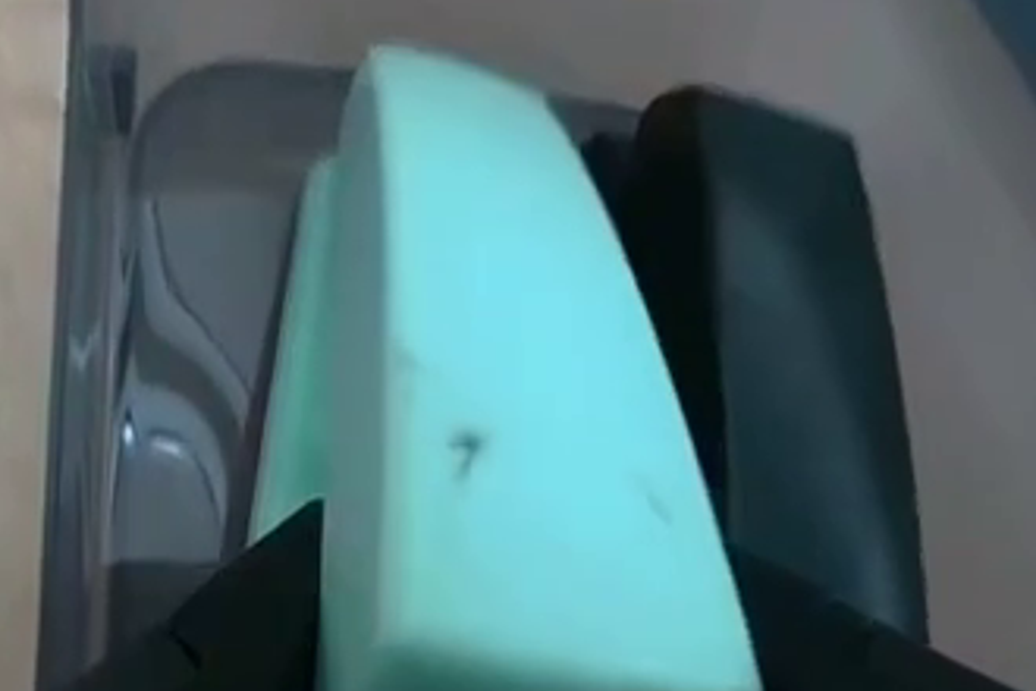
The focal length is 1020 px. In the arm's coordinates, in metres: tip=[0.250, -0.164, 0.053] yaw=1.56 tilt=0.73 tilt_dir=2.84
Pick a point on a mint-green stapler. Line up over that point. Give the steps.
Mint-green stapler: at (513, 387)
Spot straight below the gripper: (473, 535)
Offset right in the image ≈ -0.007 m (as if seen from straight overhead; perspective puts the point's pixel right of the landing spot)
Offset up in the image ≈ 0.006 m
Image right, in the arm's axes = (cos(yaw), sin(yaw)) = (cos(1.56), sin(1.56)) = (0.011, 1.000)
Image up, in the arm's axes = (-sin(yaw), cos(yaw)) = (-1.000, 0.011)
Move = offset right · image right + offset up · image up = -0.007 · (0.011, 1.000) + 0.006 · (-1.000, 0.011) = (-0.006, -0.007) m
New position = tip + move = (0.250, -0.164) + (-0.006, -0.007) = (0.244, -0.171) m
Length of the move = √((-0.006)² + (-0.007)²) = 0.009 m
Lined up before the move (within 0.02 m)? 0.009 < 0.02, so yes
